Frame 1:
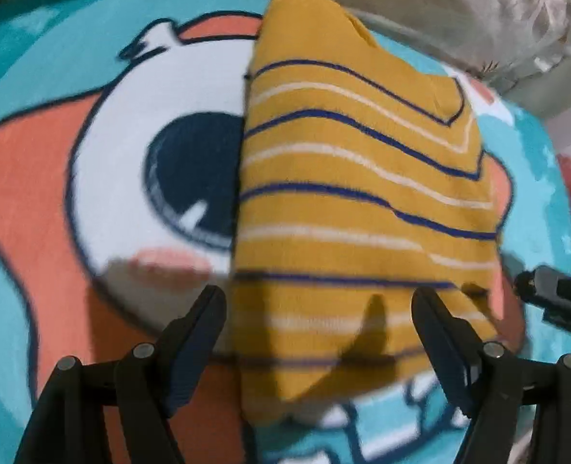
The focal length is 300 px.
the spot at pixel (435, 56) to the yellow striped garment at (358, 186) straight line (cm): 29.5
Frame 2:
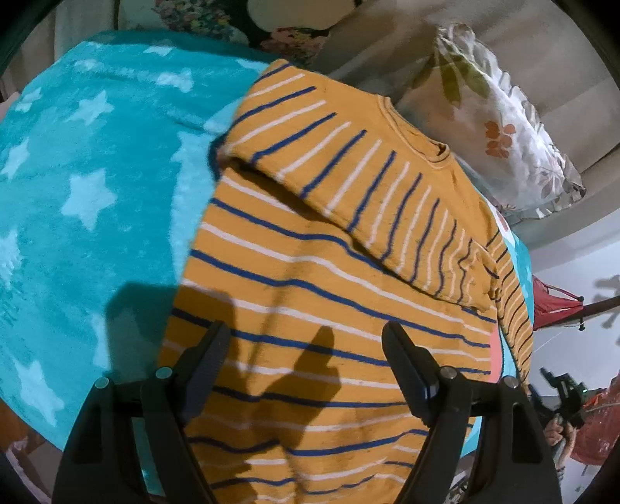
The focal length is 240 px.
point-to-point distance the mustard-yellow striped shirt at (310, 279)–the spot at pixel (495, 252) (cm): 35.6
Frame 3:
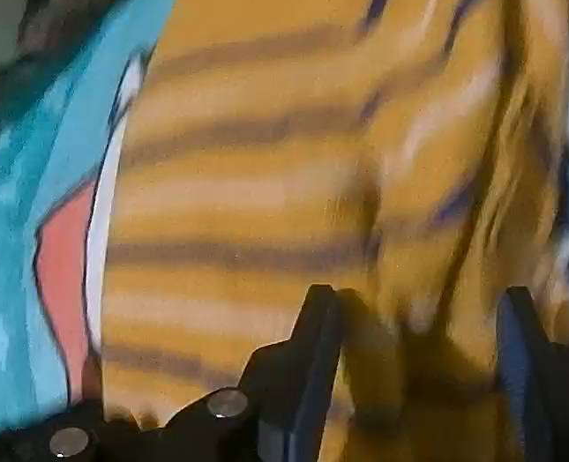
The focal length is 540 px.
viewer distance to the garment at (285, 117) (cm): 18.0
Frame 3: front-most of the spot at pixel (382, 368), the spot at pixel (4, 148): spot at pixel (382, 368)
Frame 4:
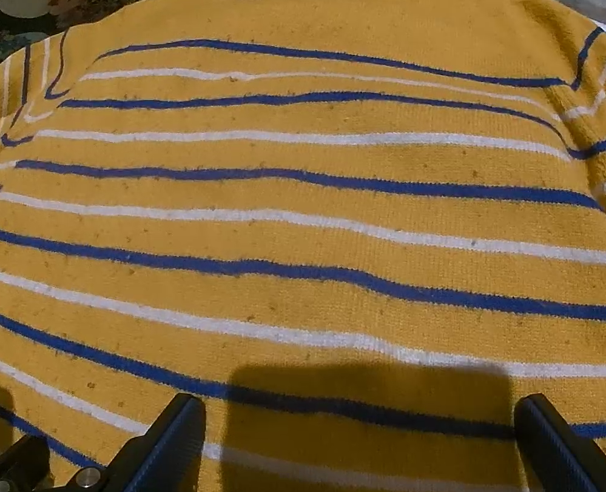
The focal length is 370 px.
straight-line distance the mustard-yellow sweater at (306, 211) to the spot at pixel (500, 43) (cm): 15.1
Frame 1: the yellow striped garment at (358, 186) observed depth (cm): 14.1
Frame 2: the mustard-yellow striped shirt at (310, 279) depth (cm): 16.1
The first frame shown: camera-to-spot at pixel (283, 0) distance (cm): 19.0
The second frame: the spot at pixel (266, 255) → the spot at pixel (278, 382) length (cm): 8.7
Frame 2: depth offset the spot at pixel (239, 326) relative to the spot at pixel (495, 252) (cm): -17.1
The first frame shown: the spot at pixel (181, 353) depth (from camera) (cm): 7.9
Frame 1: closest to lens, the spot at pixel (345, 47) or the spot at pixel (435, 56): spot at pixel (345, 47)
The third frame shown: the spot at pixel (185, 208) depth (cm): 20.5
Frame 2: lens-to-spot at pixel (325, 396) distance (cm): 15.1
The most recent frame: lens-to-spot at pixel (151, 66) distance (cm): 17.6
